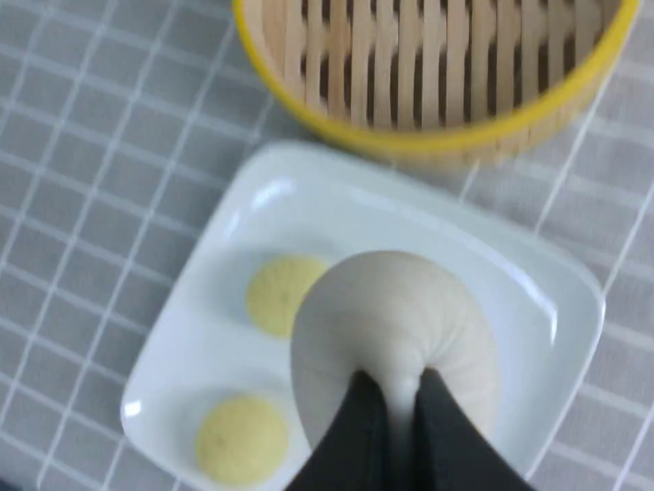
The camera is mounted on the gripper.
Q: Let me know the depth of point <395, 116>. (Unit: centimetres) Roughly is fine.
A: 38 cm
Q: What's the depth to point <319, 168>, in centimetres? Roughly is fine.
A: 39 cm
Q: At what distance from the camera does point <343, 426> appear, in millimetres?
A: 92 mm
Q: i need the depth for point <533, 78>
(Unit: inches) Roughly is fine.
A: 14 in
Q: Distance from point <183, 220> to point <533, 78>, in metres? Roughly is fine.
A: 0.25 m
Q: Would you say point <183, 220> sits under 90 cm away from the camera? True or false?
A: true
